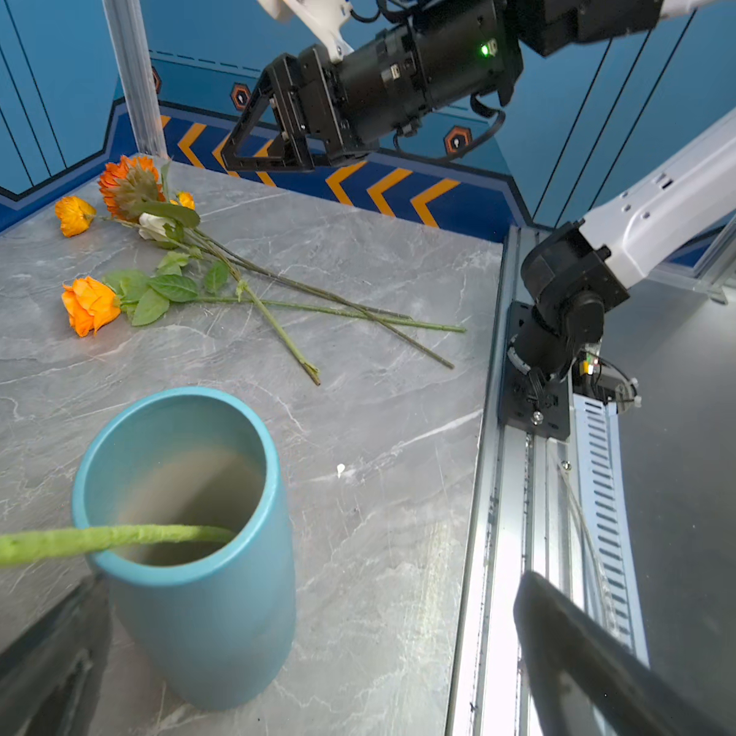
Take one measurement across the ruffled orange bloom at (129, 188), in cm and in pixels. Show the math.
Actual span ≈ 8.4 cm
Edges: (105, 200), (158, 174)
Apparent span = √((158 - 105)² + (200 - 174)²) = 59 px
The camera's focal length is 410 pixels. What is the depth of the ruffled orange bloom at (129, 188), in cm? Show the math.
Distance = focal length × actual span / apparent span = 410 × 8.4 / 59 = 58.4 cm
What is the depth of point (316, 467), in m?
0.392
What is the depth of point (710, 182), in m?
0.332
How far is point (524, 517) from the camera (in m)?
0.379
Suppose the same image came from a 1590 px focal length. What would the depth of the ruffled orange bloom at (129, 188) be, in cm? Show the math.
Distance = focal length × actual span / apparent span = 1590 × 8.4 / 59 = 226.4 cm
